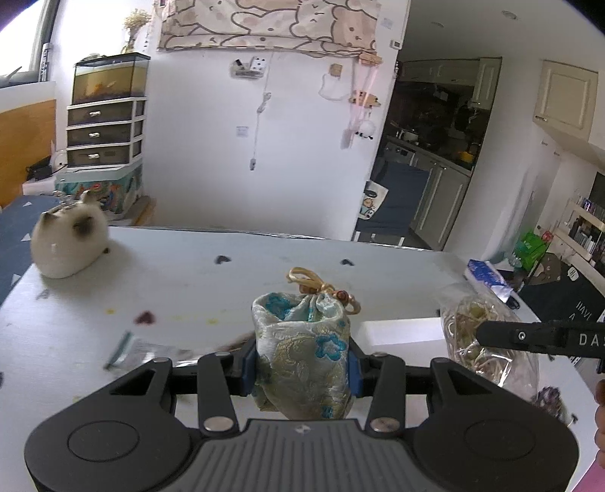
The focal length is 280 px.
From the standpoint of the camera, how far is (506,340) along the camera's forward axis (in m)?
0.125

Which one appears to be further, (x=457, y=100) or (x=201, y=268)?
(x=457, y=100)

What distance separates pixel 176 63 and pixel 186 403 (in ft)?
4.313

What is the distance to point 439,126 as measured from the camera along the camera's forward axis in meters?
2.685

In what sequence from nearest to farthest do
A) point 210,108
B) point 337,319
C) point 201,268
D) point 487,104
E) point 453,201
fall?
point 337,319 → point 201,268 → point 210,108 → point 487,104 → point 453,201

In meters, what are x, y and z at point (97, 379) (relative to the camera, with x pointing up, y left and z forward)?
(-0.126, 0.250, 0.261)

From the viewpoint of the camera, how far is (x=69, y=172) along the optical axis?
81.4 cm

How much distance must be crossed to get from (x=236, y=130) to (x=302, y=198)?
0.485 metres

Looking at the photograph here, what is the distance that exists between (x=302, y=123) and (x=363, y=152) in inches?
13.58

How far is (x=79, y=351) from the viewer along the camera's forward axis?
281 millimetres

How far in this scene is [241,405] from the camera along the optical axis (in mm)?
285

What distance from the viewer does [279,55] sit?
962mm

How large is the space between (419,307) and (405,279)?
94mm

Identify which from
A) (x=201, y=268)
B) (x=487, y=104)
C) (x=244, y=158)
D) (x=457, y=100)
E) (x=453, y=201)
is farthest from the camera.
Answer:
(x=457, y=100)

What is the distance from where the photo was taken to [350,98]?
1.135 metres

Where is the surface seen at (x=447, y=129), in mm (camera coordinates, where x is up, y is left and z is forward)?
(1667, -1653, 2575)

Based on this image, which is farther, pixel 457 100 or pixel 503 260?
pixel 457 100

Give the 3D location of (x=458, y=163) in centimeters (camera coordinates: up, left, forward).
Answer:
(96.7, -134.2, 201.7)

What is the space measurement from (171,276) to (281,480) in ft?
1.525

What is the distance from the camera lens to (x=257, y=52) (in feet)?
3.061

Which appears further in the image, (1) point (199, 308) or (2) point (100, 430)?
(1) point (199, 308)

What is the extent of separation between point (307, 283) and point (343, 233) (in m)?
1.483

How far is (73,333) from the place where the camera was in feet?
0.983
